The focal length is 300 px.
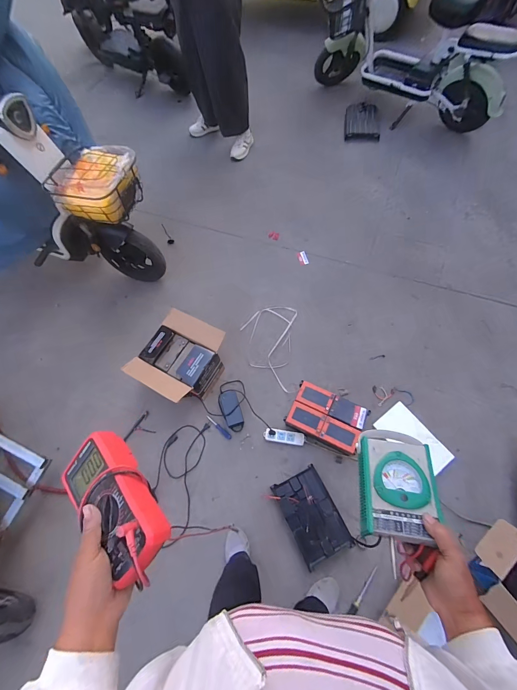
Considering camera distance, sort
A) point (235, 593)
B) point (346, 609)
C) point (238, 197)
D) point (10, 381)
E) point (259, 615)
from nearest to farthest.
point (259, 615) → point (235, 593) → point (346, 609) → point (10, 381) → point (238, 197)

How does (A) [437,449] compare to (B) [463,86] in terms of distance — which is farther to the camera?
(B) [463,86]

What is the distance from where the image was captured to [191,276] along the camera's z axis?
2.00 m

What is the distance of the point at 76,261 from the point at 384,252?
175.4 cm

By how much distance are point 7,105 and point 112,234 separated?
545 millimetres

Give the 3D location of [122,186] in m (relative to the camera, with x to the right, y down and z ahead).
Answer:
(-0.554, -0.648, 1.232)

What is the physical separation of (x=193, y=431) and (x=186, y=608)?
0.64 meters

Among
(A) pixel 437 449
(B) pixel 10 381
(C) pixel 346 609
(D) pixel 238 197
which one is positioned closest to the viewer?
(C) pixel 346 609

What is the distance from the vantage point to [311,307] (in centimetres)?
174.4

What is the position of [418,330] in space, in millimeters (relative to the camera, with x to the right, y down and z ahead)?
(842, -78, 1586)

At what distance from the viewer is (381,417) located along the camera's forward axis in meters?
1.44

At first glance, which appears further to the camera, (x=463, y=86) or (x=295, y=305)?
(x=463, y=86)

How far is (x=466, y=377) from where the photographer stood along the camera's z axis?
1.51 meters

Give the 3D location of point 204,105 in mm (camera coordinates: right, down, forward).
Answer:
(-392, -1728, 2184)

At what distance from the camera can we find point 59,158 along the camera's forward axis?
50.62 inches

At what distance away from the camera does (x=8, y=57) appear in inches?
46.24

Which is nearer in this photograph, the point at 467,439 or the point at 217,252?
the point at 467,439

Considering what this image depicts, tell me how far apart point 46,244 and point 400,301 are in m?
1.93

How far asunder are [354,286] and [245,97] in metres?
1.52

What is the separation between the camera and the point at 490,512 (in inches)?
48.68

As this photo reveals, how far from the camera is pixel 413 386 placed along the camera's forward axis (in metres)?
1.46

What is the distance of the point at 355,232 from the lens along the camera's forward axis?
1.70 m

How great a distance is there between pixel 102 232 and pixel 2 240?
45.4 centimetres
